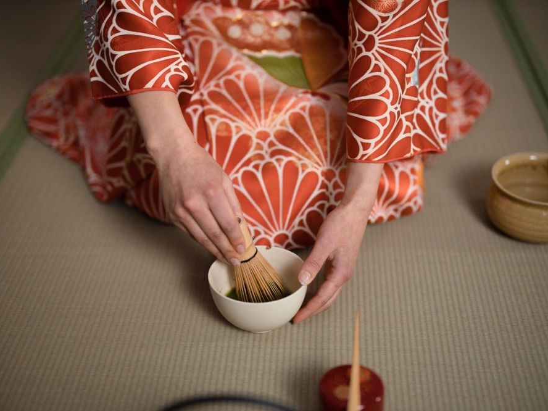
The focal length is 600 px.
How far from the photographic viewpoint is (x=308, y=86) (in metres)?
1.27

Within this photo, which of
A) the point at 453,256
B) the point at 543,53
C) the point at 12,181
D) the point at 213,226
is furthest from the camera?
the point at 543,53

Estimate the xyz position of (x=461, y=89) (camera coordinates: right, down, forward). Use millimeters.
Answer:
(519, -321, 1652)

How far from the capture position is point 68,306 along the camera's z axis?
3.63ft

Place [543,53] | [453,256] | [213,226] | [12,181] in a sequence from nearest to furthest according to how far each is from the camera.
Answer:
[213,226], [453,256], [12,181], [543,53]

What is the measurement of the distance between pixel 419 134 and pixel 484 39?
98 centimetres

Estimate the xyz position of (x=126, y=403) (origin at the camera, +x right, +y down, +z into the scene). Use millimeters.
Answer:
(-225, 303, 921)

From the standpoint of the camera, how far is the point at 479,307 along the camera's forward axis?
42.5 inches

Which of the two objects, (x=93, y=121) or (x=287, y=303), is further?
(x=93, y=121)

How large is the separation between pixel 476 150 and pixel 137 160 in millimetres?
839

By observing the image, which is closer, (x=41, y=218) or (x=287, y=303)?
(x=287, y=303)

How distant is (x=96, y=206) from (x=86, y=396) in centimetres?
54

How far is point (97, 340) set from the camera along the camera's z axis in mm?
1035

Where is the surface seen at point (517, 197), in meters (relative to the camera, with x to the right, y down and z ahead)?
(0.47, -0.02, 1.16)

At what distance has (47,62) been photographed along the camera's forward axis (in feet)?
6.17

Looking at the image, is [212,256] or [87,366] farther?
[212,256]

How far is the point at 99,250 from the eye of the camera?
1244 mm

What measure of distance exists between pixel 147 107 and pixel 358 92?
1.22 ft

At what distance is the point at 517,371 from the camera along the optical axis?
95 cm

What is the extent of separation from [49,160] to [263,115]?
62cm

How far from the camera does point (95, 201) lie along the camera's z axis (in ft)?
4.55

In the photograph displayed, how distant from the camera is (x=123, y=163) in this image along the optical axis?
133 cm

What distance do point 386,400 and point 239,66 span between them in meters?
0.72
